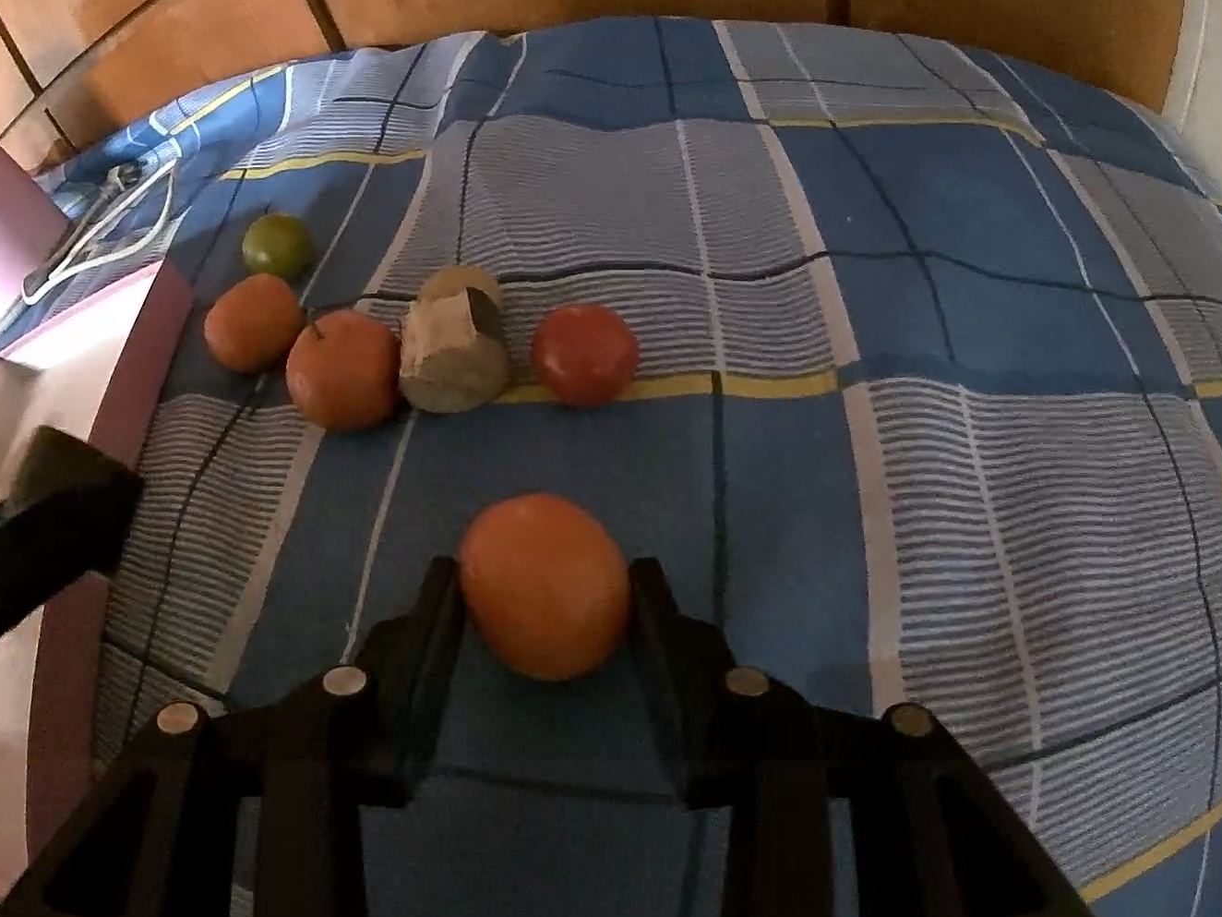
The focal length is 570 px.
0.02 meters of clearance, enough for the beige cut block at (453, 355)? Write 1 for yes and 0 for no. 0
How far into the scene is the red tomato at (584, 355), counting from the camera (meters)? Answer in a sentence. The depth of the red tomato at (584, 355) is 0.153 meters.
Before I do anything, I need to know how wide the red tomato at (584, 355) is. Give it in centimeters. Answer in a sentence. From the image, the width of the red tomato at (584, 355) is estimated at 3.1 centimeters.
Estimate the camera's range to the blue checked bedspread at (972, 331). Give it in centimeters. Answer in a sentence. Measured from the camera, the blue checked bedspread at (972, 331) is 14.2 centimeters away.
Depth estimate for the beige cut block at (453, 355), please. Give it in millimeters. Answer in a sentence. In camera coordinates, the beige cut block at (453, 355) has a depth of 156 millimeters.
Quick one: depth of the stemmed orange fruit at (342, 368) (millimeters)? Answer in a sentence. The z-distance from the camera to the stemmed orange fruit at (342, 368) is 160 millimeters.
